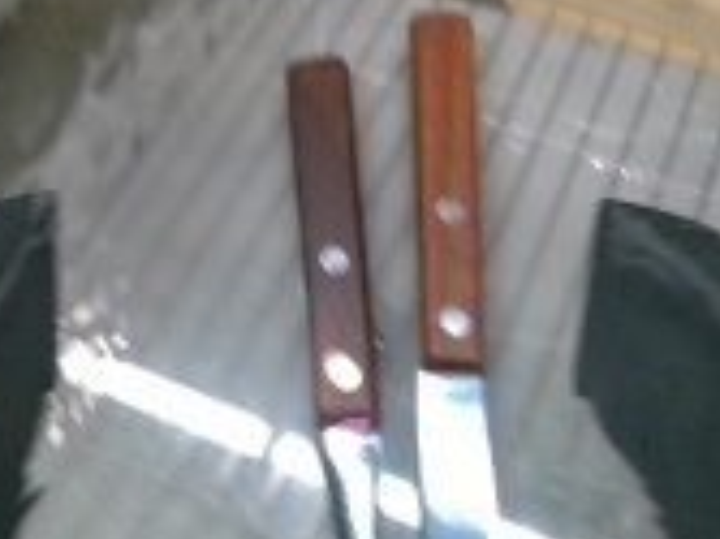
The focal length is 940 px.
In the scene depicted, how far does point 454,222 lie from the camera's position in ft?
0.710

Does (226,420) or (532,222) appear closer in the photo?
(226,420)

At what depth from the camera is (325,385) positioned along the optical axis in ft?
0.669

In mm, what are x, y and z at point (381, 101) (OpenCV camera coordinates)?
(5, -44, 244)

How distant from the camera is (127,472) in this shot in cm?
19.4

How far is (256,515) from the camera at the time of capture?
7.57 inches

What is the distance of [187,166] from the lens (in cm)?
23.1

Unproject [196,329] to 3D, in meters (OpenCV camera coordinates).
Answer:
(-0.037, 0.013, 0.210)

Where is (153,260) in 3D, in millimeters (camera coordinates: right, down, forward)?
(-49, -2, 218)

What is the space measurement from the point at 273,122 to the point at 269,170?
0.015 m

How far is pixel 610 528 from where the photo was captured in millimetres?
197

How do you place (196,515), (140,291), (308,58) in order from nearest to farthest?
(196,515), (140,291), (308,58)

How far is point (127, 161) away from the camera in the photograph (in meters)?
0.230

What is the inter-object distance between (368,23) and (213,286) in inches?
3.56

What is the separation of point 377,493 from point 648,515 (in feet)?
0.177

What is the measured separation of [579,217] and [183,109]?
4.01 inches

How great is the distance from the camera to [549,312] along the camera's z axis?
219mm

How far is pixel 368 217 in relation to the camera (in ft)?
0.745

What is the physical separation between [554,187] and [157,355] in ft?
0.340

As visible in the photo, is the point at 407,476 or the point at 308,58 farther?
the point at 308,58

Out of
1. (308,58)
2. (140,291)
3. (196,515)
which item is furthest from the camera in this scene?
(308,58)

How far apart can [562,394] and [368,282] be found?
47mm

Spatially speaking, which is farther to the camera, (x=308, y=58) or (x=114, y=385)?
(x=308, y=58)
